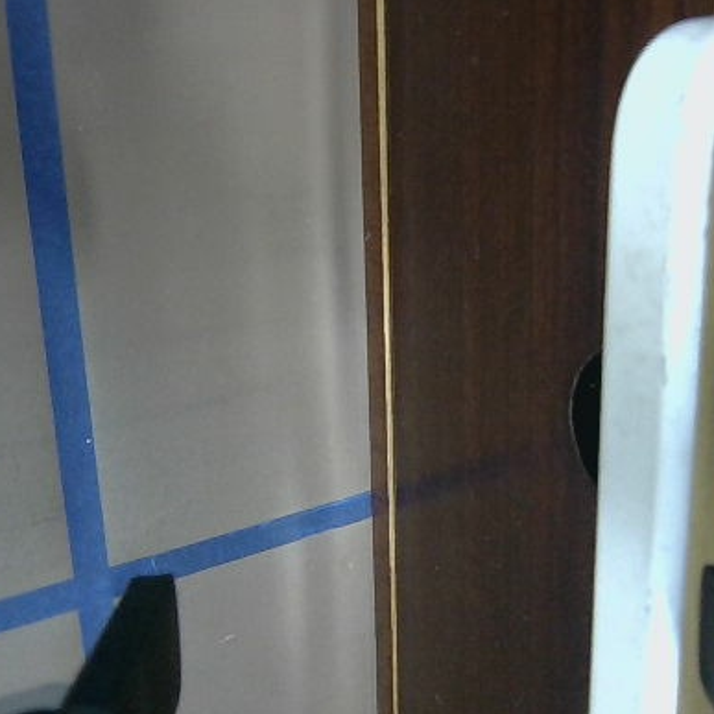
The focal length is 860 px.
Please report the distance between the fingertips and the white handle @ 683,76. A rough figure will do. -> 4 in.
